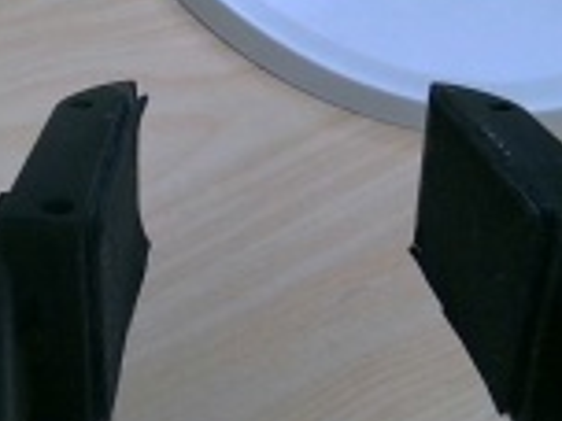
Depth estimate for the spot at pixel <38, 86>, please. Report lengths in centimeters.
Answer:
21.1cm
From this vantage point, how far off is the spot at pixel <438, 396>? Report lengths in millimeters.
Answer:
200mm
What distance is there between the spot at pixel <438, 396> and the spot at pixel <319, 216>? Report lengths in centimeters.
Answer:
5.4cm
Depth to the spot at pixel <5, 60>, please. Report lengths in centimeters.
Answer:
21.2cm
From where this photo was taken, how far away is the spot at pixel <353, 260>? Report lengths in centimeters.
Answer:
21.1cm
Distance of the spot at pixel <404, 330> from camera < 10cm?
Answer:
No
